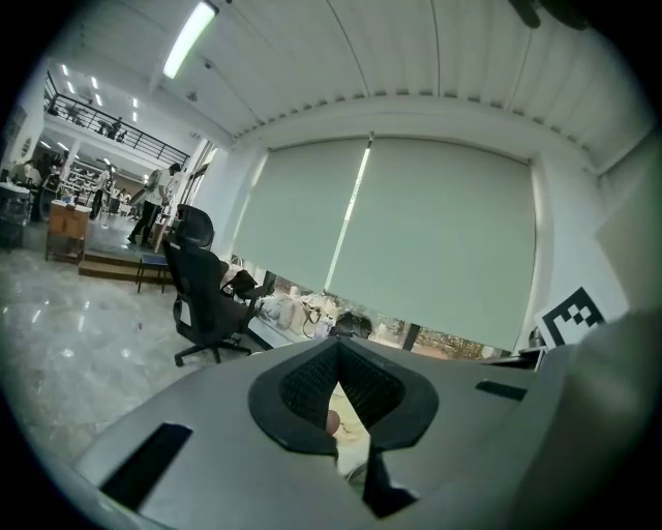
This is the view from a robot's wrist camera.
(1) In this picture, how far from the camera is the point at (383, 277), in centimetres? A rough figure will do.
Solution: 123 cm
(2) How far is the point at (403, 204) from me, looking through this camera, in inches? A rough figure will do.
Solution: 48 in
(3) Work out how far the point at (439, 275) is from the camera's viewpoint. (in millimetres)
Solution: 1055 mm
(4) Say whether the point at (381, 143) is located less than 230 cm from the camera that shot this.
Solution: yes
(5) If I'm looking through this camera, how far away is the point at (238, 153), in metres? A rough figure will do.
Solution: 2.18 m
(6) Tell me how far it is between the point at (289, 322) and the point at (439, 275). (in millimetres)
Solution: 1269 mm
